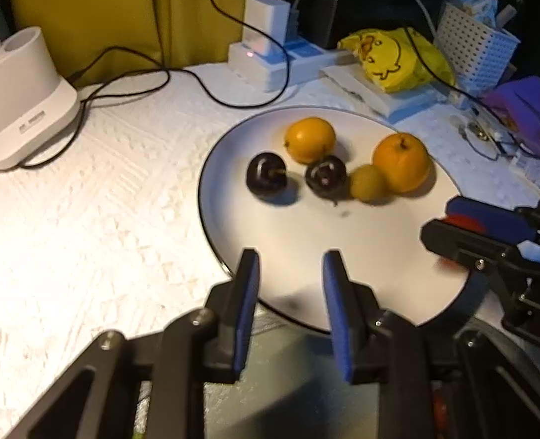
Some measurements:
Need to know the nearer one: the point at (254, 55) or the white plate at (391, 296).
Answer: the white plate at (391, 296)
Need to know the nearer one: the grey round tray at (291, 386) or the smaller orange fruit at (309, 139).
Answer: the grey round tray
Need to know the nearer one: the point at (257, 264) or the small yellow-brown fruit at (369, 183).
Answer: the point at (257, 264)
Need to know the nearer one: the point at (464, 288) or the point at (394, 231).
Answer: the point at (464, 288)
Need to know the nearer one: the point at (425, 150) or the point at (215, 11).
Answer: the point at (425, 150)
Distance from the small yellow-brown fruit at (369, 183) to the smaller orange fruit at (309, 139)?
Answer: 2.0 in
